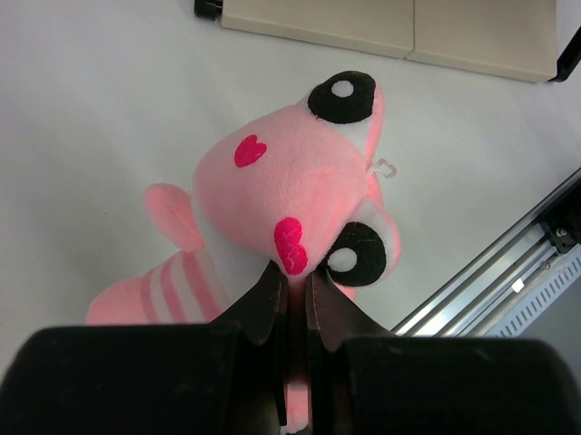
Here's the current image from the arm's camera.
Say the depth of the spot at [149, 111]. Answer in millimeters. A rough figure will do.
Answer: 366 mm.
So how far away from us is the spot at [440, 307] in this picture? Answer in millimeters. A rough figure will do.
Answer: Approximately 462 mm.
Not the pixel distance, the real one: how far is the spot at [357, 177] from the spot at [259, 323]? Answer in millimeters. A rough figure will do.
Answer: ~72 mm
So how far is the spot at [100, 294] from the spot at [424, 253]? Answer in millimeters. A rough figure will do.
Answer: Just about 371 mm.
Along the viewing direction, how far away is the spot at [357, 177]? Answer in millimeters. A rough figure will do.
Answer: 130 mm from the camera.
